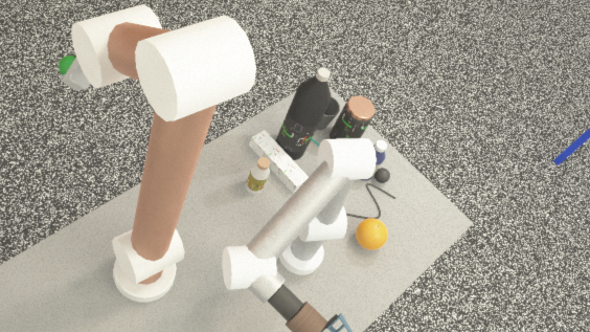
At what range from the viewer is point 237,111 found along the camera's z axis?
2.497 metres

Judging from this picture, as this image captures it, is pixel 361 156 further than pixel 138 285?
No

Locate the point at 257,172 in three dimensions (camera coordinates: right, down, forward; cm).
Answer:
(-9.3, 1.5, 144.7)

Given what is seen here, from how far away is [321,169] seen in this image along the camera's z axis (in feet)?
3.791

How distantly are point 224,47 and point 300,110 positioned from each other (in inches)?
29.82

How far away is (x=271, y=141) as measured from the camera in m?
1.580

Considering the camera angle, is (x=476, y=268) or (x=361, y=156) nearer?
(x=361, y=156)

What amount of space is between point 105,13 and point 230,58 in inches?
84.09

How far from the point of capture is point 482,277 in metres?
2.374

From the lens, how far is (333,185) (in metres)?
1.148

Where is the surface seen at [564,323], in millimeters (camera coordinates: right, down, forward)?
(1044, 609, 2361)

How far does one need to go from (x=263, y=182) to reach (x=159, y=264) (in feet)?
1.271

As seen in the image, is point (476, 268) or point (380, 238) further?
point (476, 268)

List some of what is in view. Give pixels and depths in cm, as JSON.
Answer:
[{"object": "bottle", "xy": [304, 114], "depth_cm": 145.0}, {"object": "box", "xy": [278, 160], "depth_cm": 155.2}, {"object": "jar", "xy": [353, 118], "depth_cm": 157.2}]

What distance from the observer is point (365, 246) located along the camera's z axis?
4.868 feet

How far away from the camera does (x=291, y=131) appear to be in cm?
151.7

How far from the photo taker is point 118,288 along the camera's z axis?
1.273 m

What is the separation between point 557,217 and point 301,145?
1.607 m
